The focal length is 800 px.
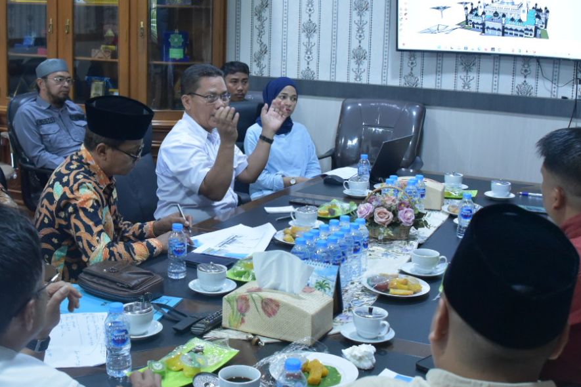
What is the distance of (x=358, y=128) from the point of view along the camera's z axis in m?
4.88

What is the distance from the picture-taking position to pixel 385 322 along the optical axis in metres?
1.94

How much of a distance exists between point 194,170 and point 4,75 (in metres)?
2.85

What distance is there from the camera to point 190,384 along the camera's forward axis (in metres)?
1.69

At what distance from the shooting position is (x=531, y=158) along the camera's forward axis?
4870 mm

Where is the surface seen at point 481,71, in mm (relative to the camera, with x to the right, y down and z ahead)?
(1164, -749, 4887)

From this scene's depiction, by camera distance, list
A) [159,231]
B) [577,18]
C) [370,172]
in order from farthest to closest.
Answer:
1. [577,18]
2. [370,172]
3. [159,231]

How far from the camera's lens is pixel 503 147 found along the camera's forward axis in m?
4.93

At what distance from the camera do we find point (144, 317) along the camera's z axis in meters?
1.91

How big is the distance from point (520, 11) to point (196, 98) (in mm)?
2211

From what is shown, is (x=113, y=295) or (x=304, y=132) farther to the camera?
(x=304, y=132)

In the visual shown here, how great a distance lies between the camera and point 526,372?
1.15m

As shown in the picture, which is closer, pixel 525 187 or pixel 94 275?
pixel 94 275

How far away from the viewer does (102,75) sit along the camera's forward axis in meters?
5.27

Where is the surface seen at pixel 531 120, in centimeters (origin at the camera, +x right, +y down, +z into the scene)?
(144, -44, 482)

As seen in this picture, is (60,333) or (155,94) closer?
(60,333)

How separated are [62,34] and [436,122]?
2.54 meters

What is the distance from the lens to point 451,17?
482 centimetres

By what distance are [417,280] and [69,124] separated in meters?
3.14

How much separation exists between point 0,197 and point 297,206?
1468 mm

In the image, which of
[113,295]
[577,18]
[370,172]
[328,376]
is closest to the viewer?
[328,376]

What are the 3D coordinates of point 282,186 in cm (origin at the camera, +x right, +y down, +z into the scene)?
(-4, -4, 416)

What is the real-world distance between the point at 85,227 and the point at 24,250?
112 cm
